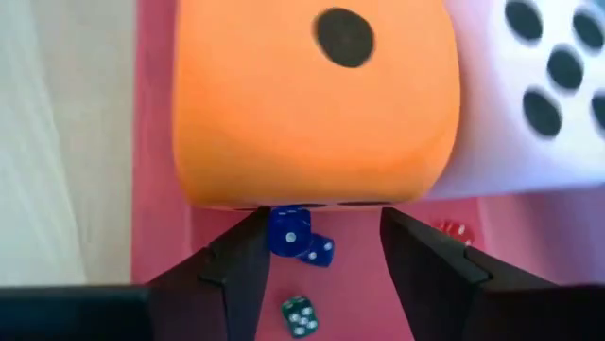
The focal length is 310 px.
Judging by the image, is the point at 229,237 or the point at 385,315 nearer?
the point at 229,237

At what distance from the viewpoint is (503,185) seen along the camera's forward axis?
0.111m

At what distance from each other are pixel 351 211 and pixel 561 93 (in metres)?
0.098

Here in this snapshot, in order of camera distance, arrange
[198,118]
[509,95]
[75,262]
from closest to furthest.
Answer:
[198,118] → [509,95] → [75,262]

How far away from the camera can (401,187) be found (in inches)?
3.35

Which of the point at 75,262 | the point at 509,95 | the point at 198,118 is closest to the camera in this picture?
the point at 198,118

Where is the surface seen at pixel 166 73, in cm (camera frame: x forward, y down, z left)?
(14.4, -4.5, 6.3)

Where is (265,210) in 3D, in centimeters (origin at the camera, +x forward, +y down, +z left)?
(10.2, 1.3, 1.2)

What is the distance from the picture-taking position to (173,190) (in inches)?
5.39

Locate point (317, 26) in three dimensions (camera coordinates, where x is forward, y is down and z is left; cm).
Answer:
(7.6, -3.6, -0.4)

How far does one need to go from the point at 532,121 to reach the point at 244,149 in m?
0.092

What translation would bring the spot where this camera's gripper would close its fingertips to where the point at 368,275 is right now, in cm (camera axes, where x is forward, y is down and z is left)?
(5.0, 3.6, -2.5)

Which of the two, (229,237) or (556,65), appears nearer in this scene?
(229,237)

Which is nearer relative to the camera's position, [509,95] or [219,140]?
[219,140]

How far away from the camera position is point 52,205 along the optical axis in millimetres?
123

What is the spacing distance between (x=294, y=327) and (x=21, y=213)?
0.396 feet

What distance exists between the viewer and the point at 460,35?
100 mm

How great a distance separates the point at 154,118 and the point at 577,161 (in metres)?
0.166

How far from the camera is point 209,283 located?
0.058 meters

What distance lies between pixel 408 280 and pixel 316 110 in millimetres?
54

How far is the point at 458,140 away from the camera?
0.337 feet

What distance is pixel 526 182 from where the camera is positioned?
108 millimetres

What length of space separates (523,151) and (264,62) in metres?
0.088

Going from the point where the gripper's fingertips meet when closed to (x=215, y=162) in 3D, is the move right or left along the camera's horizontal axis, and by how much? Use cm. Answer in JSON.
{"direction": "left", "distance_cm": 3.1}

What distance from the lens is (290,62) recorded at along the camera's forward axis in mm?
73

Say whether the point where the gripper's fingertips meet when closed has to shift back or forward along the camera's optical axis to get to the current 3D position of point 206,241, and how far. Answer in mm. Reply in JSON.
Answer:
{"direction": "forward", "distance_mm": 28}

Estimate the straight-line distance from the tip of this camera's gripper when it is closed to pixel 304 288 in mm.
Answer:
56
